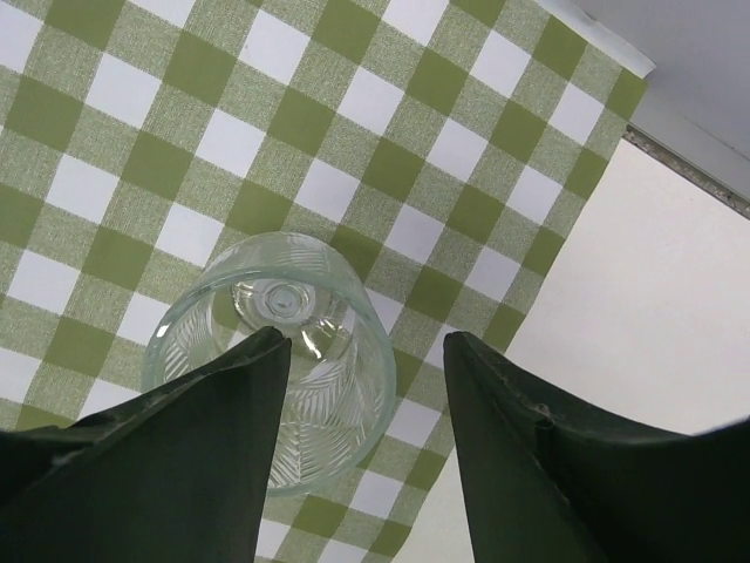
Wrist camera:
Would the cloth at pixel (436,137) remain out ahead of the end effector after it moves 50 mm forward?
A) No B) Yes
B
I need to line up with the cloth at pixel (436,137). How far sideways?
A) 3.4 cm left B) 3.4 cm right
B
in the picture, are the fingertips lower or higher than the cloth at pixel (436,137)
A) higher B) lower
B
